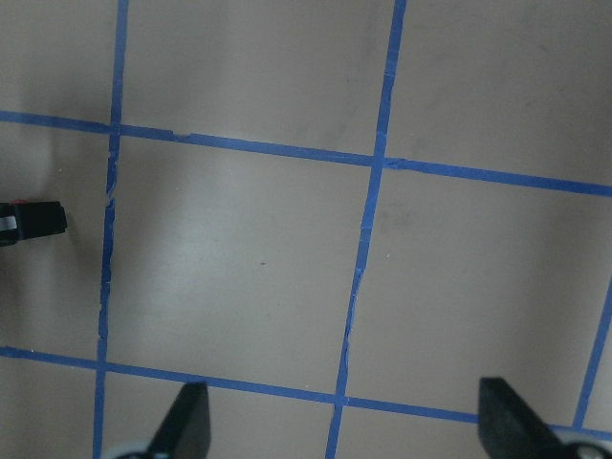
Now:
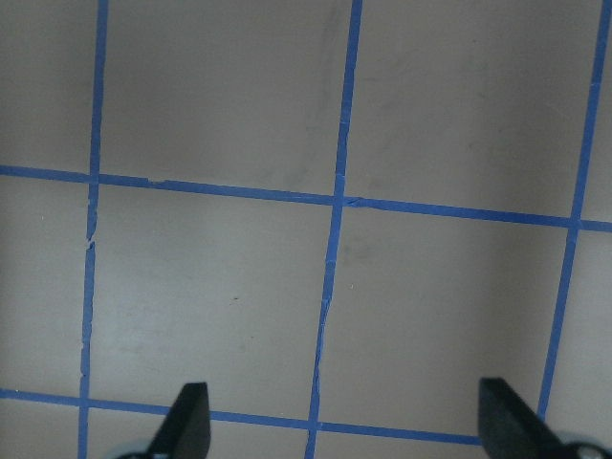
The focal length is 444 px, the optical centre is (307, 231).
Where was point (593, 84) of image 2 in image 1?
out of view
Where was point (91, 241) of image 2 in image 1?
[111, 196]
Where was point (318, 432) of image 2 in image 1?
[345, 407]
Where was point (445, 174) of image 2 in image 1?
[497, 136]
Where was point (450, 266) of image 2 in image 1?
[497, 237]
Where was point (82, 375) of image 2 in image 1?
[100, 337]
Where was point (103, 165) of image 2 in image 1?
[125, 116]
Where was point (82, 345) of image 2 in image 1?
[100, 307]
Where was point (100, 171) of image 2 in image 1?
[122, 122]
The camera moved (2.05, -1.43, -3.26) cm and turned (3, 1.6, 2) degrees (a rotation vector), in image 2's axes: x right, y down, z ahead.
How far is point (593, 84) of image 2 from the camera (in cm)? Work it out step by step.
In image 1: out of view, so can't triangulate
Estimated depth ≈ 42.7 cm
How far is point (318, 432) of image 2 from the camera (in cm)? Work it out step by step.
In image 1: (345, 407)
Lens distortion: small
Corrected for the turn = (345, 407) rotated by (-3, -1.6, -2) degrees = (340, 433)
Disparity in x = 340 − 318 = 22 px
Pixels from centre = 340 − 307 = 33 px
Depth = (focal length × move right − pixels from centre × move ahead) ÷ disparity = (444 × 2.05 − 33 × (-3.26)) ÷ 22 = (910.2 − (-107.58)) ÷ 22 = 1017.78 ÷ 22 = 46.3 cm
